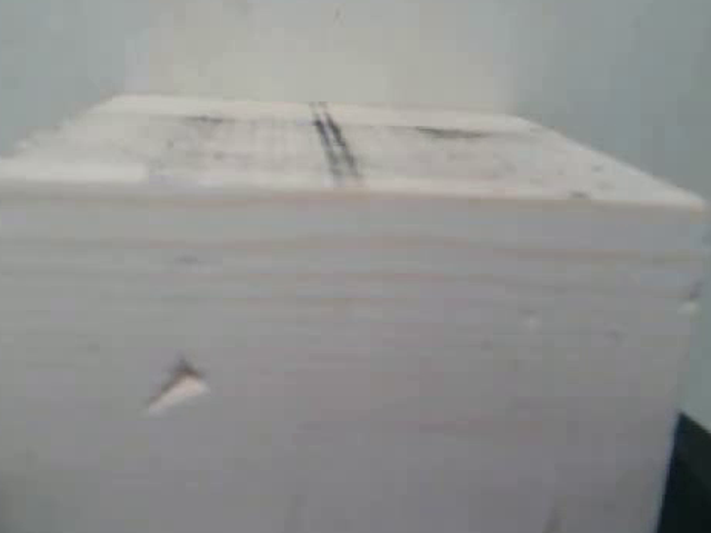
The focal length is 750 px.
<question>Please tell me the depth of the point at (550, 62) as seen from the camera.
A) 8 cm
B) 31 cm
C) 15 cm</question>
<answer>C</answer>
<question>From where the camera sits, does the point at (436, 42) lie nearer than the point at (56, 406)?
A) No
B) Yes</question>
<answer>A</answer>
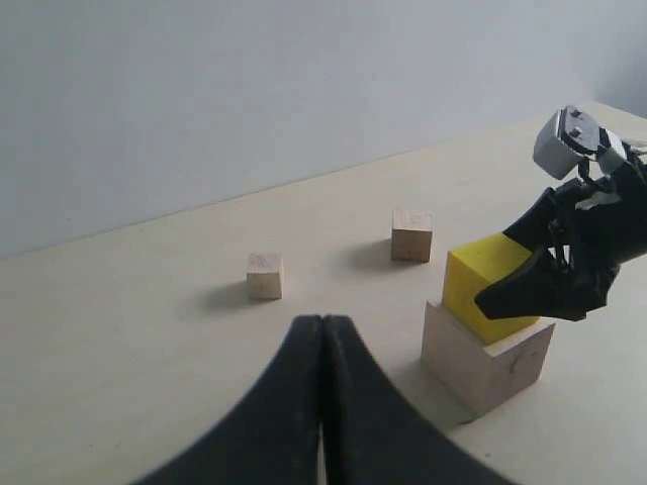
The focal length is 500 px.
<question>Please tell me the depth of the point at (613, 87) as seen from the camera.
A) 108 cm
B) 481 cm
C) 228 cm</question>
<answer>A</answer>
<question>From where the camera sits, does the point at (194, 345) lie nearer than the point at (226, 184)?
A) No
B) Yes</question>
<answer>B</answer>
